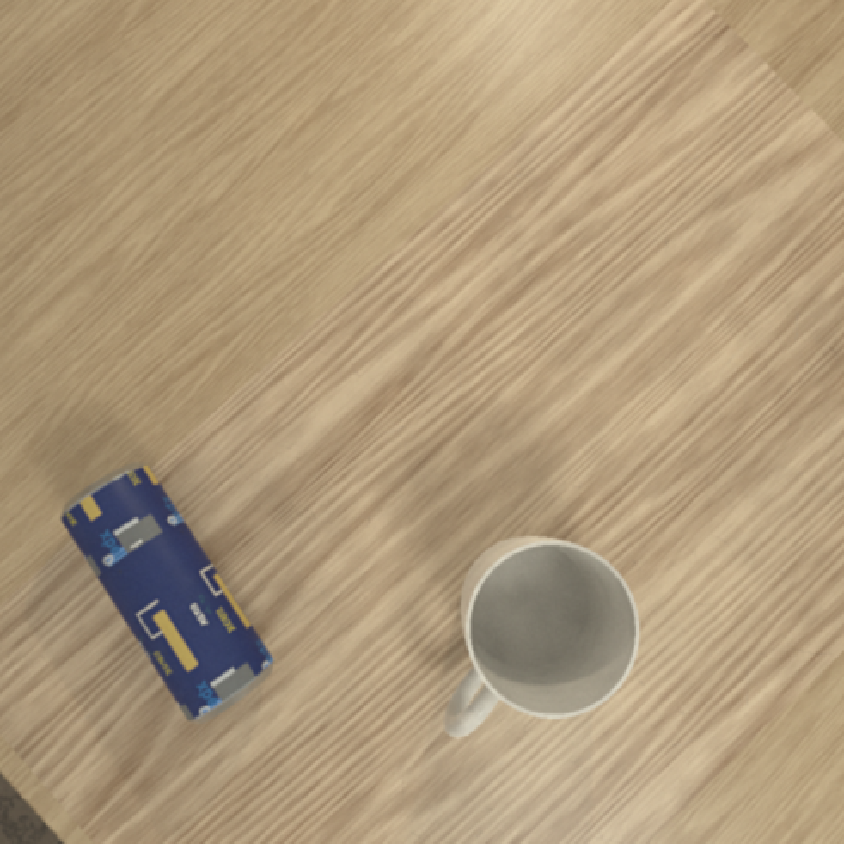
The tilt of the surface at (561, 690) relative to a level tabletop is 87 deg.
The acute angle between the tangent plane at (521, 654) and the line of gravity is 90 deg.
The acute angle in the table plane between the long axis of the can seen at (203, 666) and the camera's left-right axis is 56 deg.
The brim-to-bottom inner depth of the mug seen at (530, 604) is 8.3 cm.
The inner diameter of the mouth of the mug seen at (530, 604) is 7.8 cm.
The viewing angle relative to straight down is 4 deg.
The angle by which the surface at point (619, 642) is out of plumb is 2 deg.
